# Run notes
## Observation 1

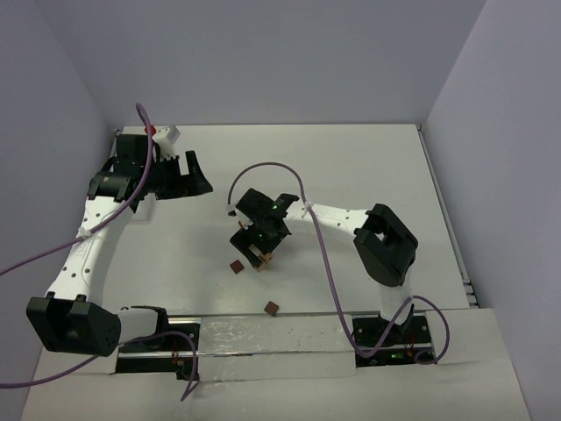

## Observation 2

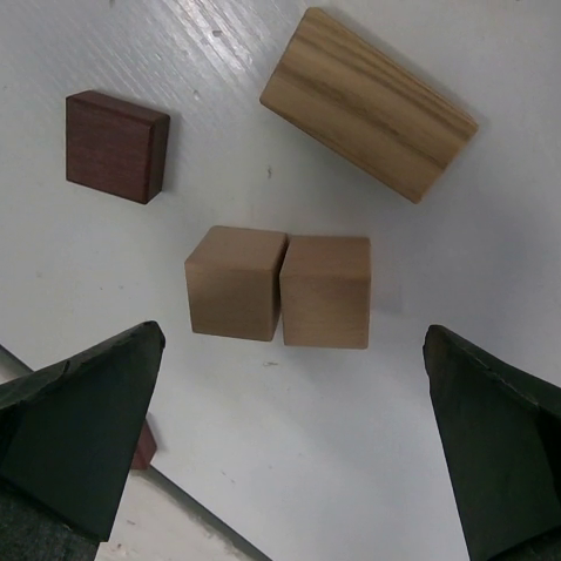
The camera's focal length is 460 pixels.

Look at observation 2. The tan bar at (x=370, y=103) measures 0.03 m across.
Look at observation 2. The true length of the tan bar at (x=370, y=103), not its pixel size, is 0.06 m.
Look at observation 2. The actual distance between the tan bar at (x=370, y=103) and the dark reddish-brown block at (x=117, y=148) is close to 0.08 m.
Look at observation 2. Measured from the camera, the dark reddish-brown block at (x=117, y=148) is 0.15 m away.
